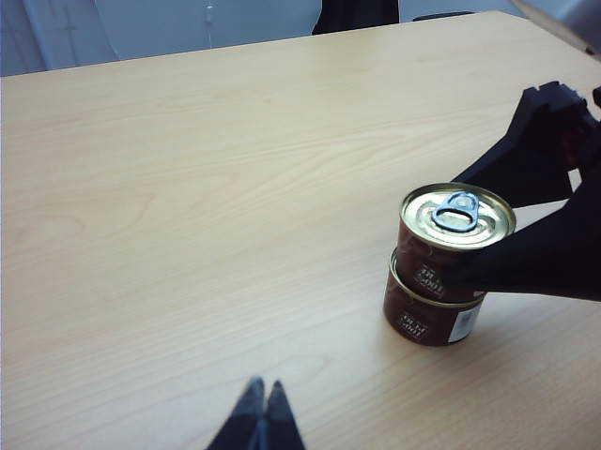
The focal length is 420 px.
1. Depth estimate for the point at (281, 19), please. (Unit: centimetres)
203.5 centimetres.
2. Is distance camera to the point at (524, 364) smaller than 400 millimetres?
Yes.
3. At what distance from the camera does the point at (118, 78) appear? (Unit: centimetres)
58.0 centimetres.
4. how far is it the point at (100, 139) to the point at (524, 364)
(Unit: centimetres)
42.5 centimetres.
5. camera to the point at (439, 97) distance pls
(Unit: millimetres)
529 millimetres.
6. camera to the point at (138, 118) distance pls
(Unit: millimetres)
479 millimetres.
